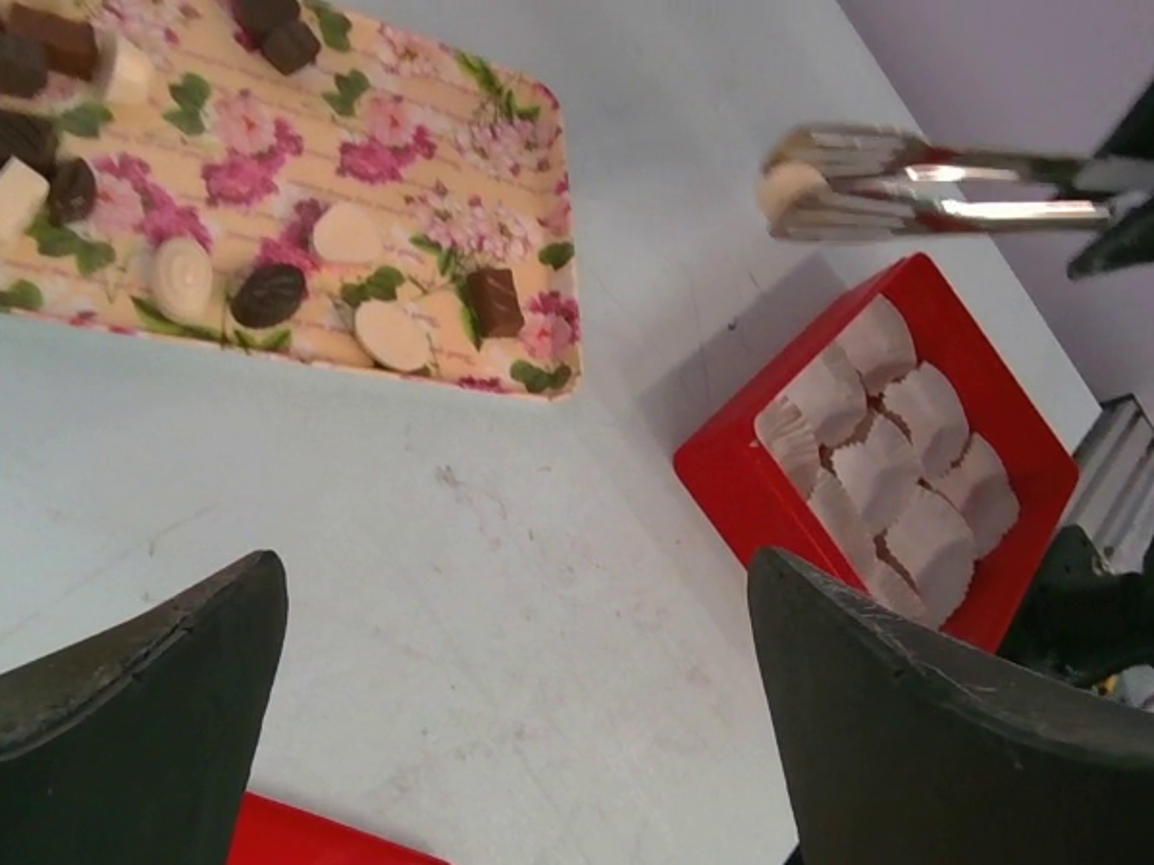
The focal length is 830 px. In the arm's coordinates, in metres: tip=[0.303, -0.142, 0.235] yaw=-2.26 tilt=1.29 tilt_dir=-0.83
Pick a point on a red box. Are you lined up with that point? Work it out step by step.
Red box: at (734, 480)
Spot straight below the gripper: (272, 687)
Error right in the picture ≈ 0.228 m
Error up in the picture ≈ 0.117 m
Picture right, in the arm's axes = (cos(yaw), sin(yaw)) = (cos(-2.26), sin(-2.26)) = (-0.636, -0.772)
Picture up, in the arm's axes = (-sin(yaw), cos(yaw)) = (0.772, -0.636)
Move = error right × picture right + error up × picture up = 0.228 × (-0.636, -0.772) + 0.117 × (0.772, -0.636) = (-0.055, -0.250) m
New position = tip + move = (0.303, -0.142) + (-0.055, -0.250) = (0.248, -0.392) m
Distance to move = √((-0.055)² + (-0.250)²) = 0.256 m
Lined up (within 0.02 m)? 0.256 ≥ 0.02, so no
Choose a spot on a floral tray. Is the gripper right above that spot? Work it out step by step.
Floral tray: at (405, 130)
Spot straight below the gripper: (272, 687)
Error right in the picture ≈ 0.038 m
Error up in the picture ≈ 0.300 m
Picture right, in the arm's axes = (cos(yaw), sin(yaw)) = (cos(-2.26), sin(-2.26)) = (-0.636, -0.772)
Picture up, in the arm's axes = (-sin(yaw), cos(yaw)) = (0.772, -0.636)
Move = error right × picture right + error up × picture up = 0.038 × (-0.636, -0.772) + 0.300 × (0.772, -0.636) = (0.207, -0.220) m
New position = tip + move = (0.303, -0.142) + (0.207, -0.220) = (0.510, -0.362) m
Distance to move = √(0.207² + (-0.220)²) = 0.302 m
Lined up (within 0.02 m)? 0.302 ≥ 0.02, so no
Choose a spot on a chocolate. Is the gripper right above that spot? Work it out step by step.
Chocolate: at (268, 297)
Spot straight below the gripper: (272, 687)
Error right in the picture ≈ -0.024 m
Error up in the picture ≈ 0.169 m
Picture right, in the arm's axes = (cos(yaw), sin(yaw)) = (cos(-2.26), sin(-2.26)) = (-0.636, -0.772)
Picture up, in the arm's axes = (-sin(yaw), cos(yaw)) = (0.772, -0.636)
Move = error right × picture right + error up × picture up = -0.024 × (-0.636, -0.772) + 0.169 × (0.772, -0.636) = (0.146, -0.089) m
New position = tip + move = (0.303, -0.142) + (0.146, -0.089) = (0.449, -0.231) m
Distance to move = √(0.146² + (-0.089)²) = 0.171 m
Lined up (within 0.02 m)? 0.171 ≥ 0.02, so no
